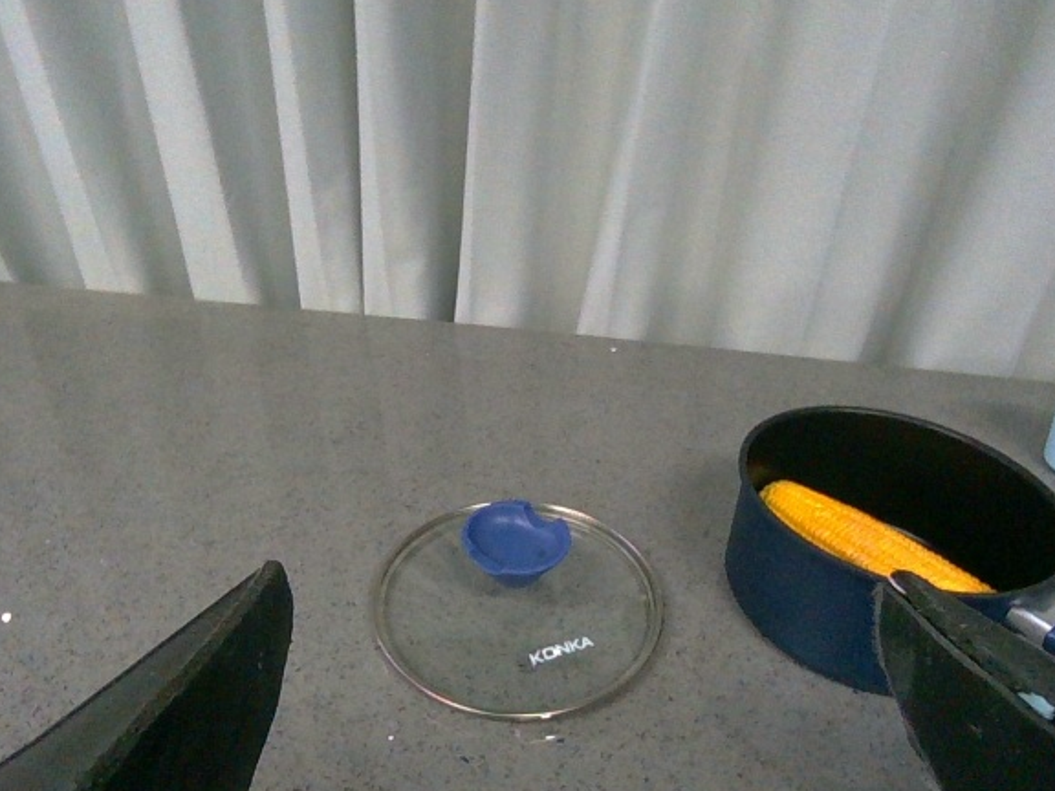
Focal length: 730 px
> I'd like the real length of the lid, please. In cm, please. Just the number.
16.8
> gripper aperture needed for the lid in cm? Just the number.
11.8
